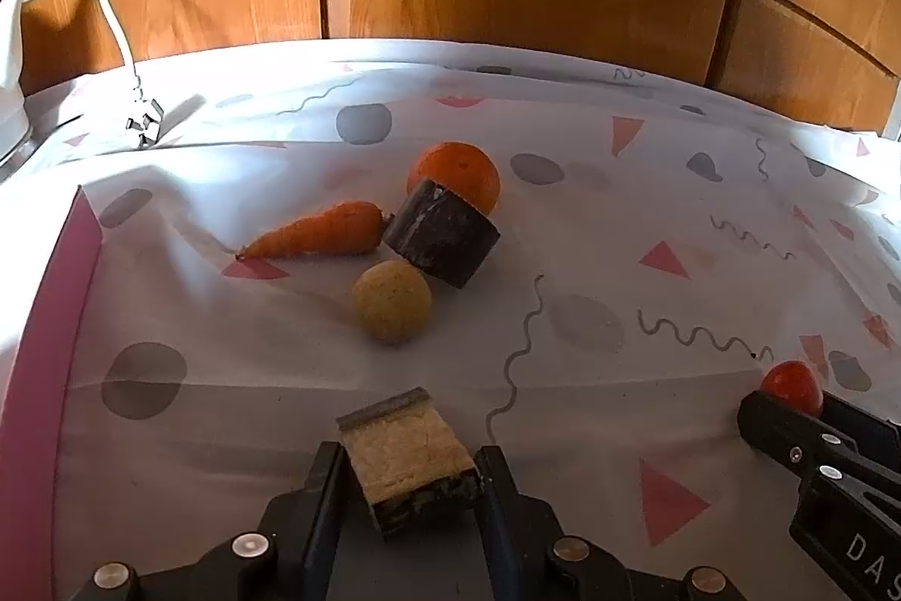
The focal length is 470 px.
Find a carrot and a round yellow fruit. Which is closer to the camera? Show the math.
Carrot: at (317, 240), depth ≈ 17.5 cm
Round yellow fruit: at (393, 302), depth ≈ 14.5 cm
Comparison: 14.5 < 17.5
Closer: round yellow fruit
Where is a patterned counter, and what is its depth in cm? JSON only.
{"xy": [602, 278], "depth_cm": 18.2}
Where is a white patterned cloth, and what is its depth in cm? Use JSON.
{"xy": [564, 293], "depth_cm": 17.4}
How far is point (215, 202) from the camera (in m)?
0.20
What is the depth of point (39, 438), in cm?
10.1
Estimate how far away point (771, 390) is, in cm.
13.0
